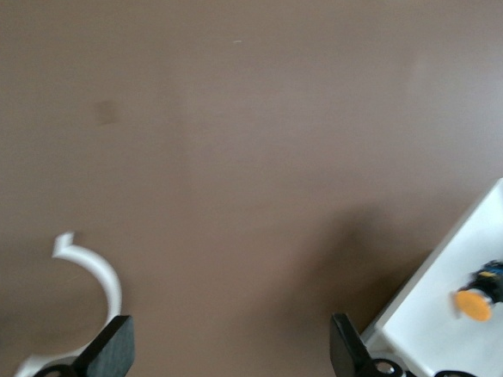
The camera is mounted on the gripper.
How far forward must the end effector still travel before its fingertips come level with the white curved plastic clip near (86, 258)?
27.7 centimetres
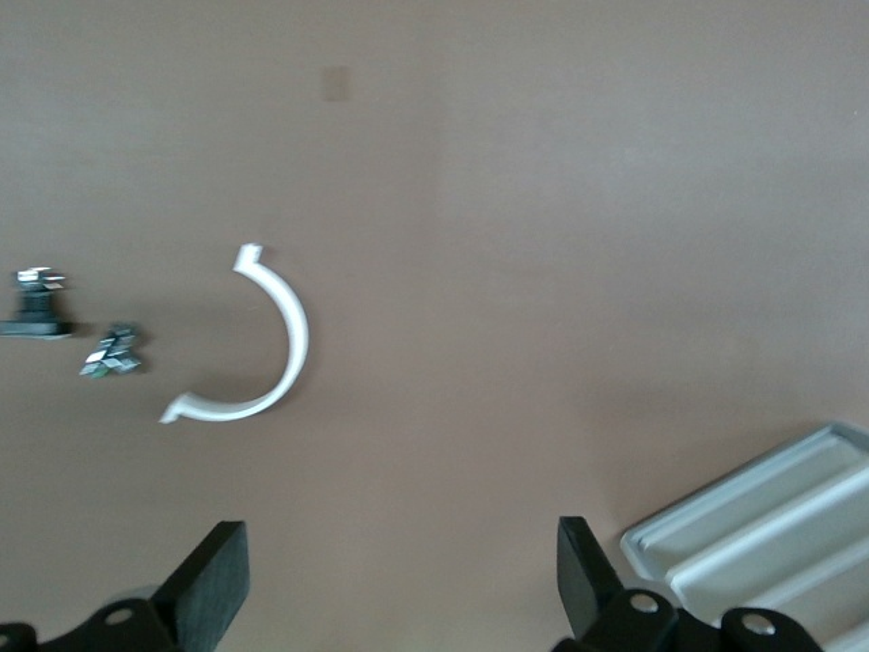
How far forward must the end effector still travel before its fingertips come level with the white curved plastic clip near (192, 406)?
35.9 centimetres
